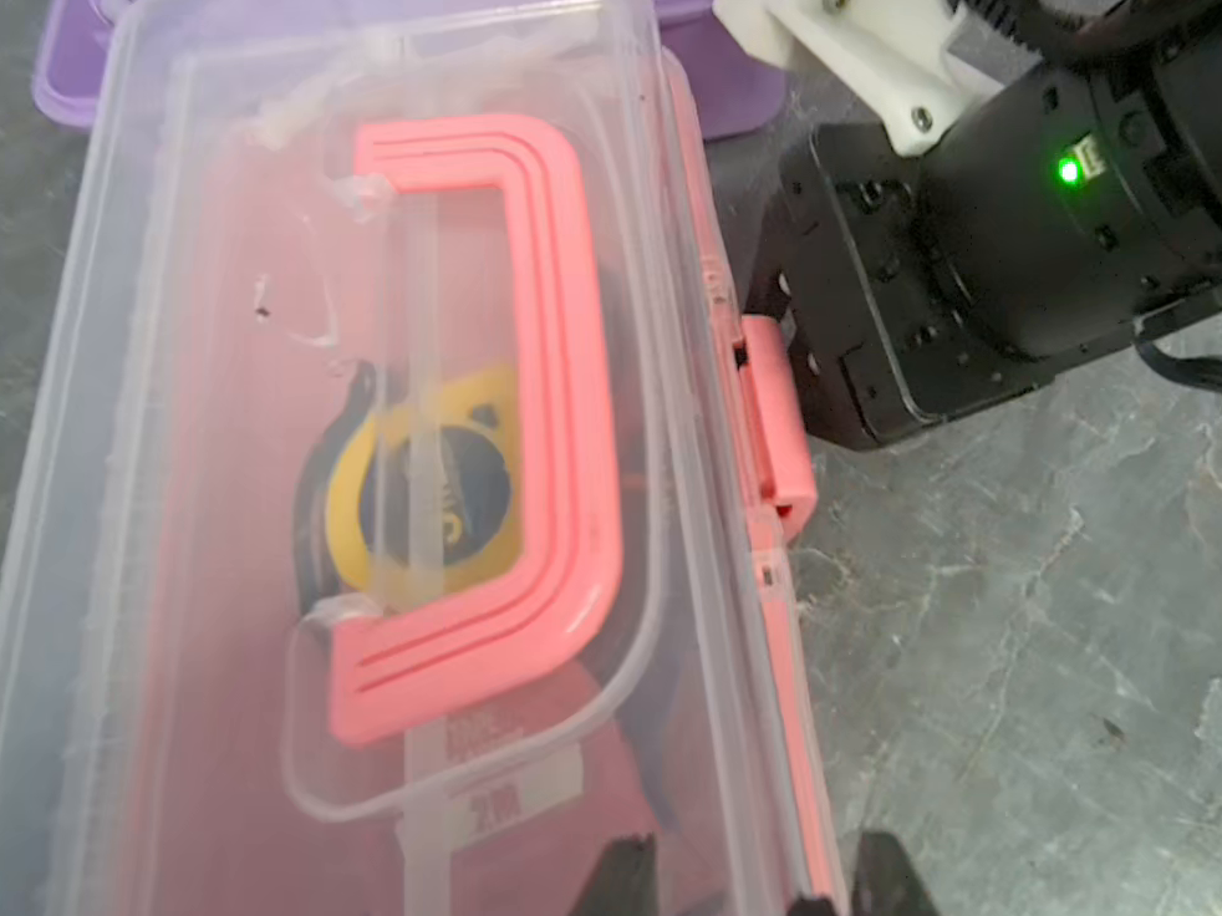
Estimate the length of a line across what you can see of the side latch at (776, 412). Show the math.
Actual size ≈ 5.0 cm
Edge pixels: (761, 316), (796, 535)
Size in pixels = √((796 − 761)² + (535 − 316)²) = 222 px
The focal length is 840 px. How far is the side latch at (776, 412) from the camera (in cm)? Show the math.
Depth = focal length × actual size ÷ size in pixels = 840 × 5.0 ÷ 222 = 18.9 cm
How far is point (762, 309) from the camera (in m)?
0.198
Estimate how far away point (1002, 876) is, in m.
0.239
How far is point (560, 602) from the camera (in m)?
0.153
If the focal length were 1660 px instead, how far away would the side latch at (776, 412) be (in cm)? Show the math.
Depth = focal length × actual size ÷ size in pixels = 1660 × 5.0 ÷ 222 = 37.4 cm
